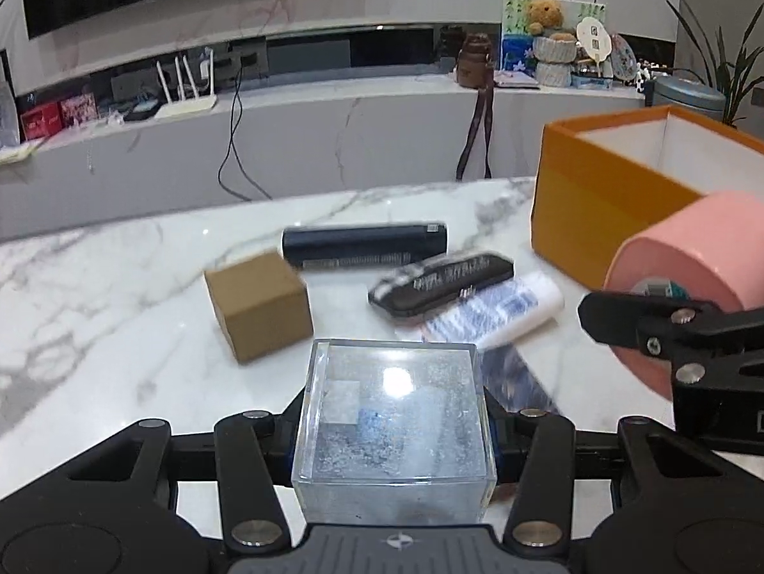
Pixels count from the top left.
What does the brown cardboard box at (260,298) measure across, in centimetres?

6.0 cm

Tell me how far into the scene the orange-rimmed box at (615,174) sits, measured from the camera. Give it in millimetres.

297 mm

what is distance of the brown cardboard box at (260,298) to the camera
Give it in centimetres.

29.4 cm

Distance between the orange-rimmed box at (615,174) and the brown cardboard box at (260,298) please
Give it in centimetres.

25.0 cm

